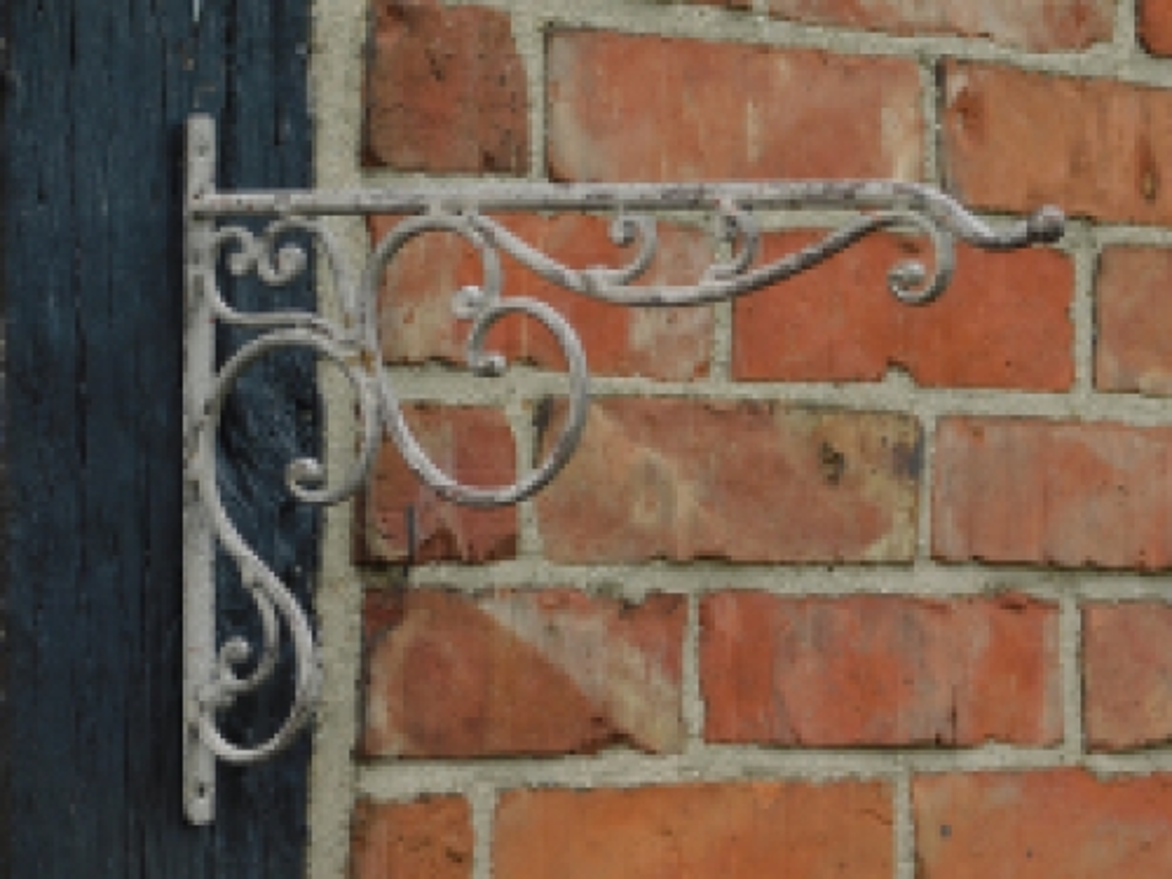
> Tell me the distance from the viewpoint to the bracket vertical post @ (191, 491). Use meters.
Around 1.972 meters.
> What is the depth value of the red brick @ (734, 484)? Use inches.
About 82.4 inches.
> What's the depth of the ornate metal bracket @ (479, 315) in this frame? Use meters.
Somewhere near 1.837 meters.
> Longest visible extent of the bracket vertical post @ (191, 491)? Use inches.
15.6 inches.
